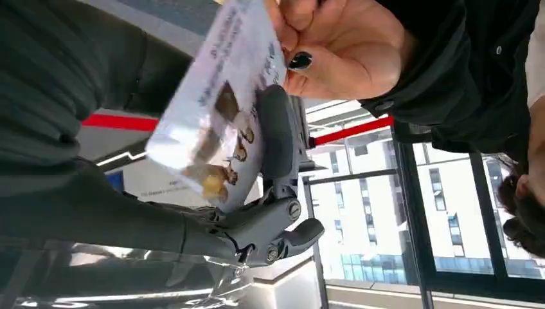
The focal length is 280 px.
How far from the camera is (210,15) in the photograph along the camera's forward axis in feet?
5.579

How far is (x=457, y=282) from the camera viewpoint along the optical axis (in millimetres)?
2679

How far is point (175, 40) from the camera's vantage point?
6.374ft

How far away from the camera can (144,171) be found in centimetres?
491.3

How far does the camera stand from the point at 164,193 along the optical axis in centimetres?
450.8
